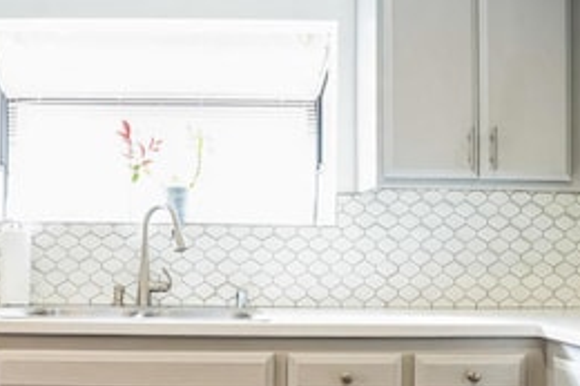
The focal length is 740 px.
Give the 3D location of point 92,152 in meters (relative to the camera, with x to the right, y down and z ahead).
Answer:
(-0.87, -0.17, 3.18)

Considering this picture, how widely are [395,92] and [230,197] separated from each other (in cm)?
87

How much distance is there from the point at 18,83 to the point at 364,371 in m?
1.94

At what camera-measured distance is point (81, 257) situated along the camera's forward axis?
2895 millimetres

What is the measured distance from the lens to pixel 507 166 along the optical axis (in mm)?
2777

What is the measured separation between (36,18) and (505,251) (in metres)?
2.10

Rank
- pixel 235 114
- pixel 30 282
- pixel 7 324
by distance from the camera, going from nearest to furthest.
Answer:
pixel 7 324
pixel 30 282
pixel 235 114

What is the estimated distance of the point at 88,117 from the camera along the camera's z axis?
3.20 m

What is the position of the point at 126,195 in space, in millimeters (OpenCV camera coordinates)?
(-723, 13, 3162)

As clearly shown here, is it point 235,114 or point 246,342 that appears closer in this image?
point 246,342

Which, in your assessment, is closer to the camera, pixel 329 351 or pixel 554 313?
pixel 329 351

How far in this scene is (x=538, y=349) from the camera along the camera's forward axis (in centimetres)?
247

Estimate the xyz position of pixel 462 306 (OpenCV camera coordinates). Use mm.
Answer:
(682, 466, 3038)

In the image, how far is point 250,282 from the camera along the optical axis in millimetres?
2963

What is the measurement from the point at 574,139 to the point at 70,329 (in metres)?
1.92

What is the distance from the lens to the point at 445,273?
305 cm

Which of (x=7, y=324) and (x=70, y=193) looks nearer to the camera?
(x=7, y=324)

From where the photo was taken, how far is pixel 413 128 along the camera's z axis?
2.75 metres

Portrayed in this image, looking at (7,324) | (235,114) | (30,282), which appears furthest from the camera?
(235,114)

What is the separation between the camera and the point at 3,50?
10.2ft

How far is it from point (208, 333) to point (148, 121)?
126 cm

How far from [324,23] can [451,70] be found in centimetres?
58

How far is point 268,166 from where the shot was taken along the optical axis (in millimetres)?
3264
